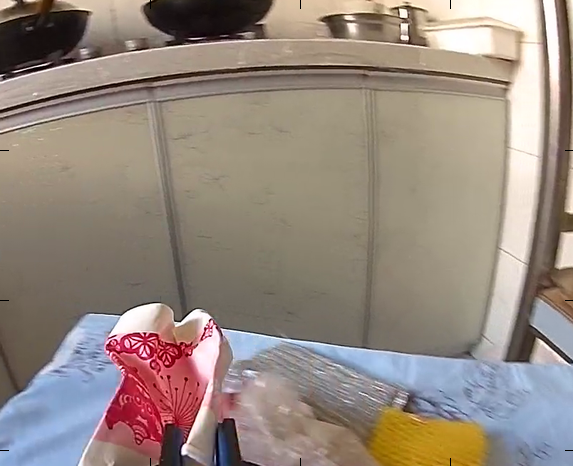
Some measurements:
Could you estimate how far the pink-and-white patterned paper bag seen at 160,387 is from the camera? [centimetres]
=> 13.4 centimeters
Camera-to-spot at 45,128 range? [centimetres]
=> 65.1 centimeters
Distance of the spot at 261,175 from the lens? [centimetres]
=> 79.3 centimeters
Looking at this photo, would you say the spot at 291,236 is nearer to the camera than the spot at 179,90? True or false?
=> false
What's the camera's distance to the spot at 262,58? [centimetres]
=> 71.9 centimeters
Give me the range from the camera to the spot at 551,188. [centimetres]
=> 40.3 centimeters
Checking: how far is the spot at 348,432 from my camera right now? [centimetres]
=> 23.1 centimeters
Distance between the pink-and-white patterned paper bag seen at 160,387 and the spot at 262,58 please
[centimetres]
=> 68.3 centimeters
